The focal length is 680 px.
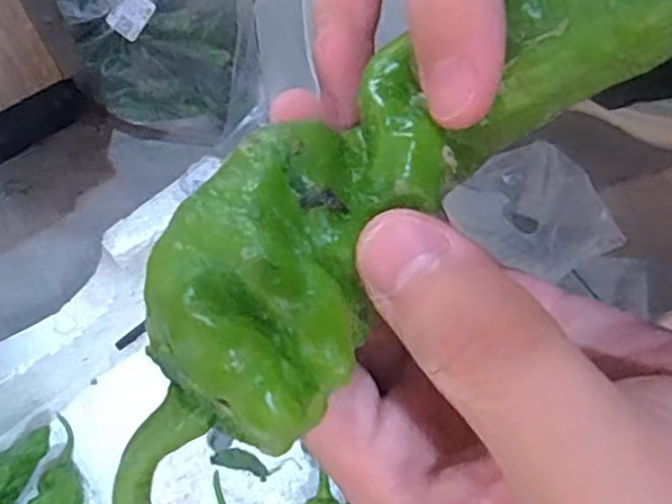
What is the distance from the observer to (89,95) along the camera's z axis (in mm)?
600

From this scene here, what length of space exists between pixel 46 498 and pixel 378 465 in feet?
1.343

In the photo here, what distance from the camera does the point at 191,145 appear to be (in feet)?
2.079

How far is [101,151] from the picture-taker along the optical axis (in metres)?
0.636

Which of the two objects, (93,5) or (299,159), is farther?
(93,5)

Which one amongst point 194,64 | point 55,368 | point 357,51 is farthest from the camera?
point 194,64

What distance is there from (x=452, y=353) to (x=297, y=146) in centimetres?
4.5

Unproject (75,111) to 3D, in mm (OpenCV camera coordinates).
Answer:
(-254, -137, 630)

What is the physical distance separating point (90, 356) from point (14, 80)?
22.7cm

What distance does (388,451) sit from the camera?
0.147 m

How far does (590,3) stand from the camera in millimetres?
118

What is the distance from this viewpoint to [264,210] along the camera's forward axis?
0.382 feet

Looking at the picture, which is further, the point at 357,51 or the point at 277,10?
the point at 277,10

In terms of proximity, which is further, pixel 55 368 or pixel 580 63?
pixel 55 368

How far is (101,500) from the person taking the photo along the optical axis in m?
0.508

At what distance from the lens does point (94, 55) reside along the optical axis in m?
0.574

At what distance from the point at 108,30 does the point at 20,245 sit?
0.210 m

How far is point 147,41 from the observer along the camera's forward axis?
1.881 ft

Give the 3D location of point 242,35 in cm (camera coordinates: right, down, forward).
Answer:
(-7.9, -18.1, 54.3)

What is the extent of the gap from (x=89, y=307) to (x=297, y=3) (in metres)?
0.292

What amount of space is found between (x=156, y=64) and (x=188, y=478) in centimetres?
34.9

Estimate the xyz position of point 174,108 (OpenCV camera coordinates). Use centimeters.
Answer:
(-15.3, -13.6, 61.7)

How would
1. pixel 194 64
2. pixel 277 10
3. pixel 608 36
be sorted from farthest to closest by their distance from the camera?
1. pixel 194 64
2. pixel 277 10
3. pixel 608 36
